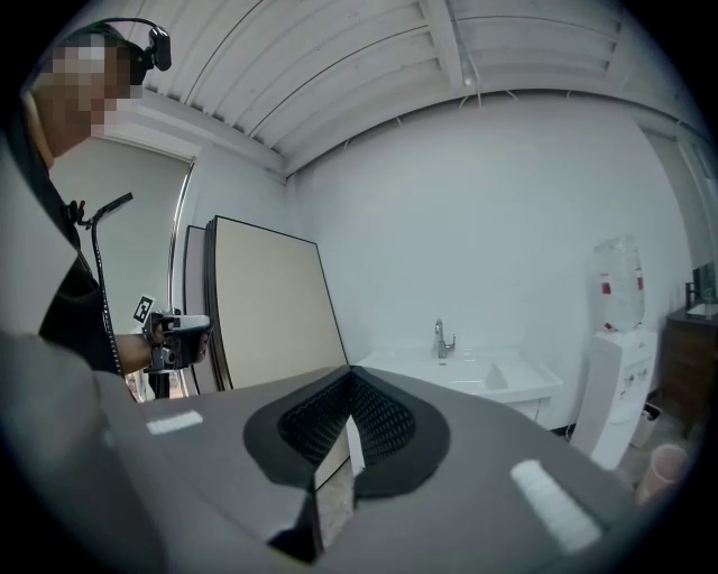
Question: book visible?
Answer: nope

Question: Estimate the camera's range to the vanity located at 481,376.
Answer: 0.665 metres

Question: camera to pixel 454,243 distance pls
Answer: 1.026 metres

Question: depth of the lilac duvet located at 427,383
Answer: not visible

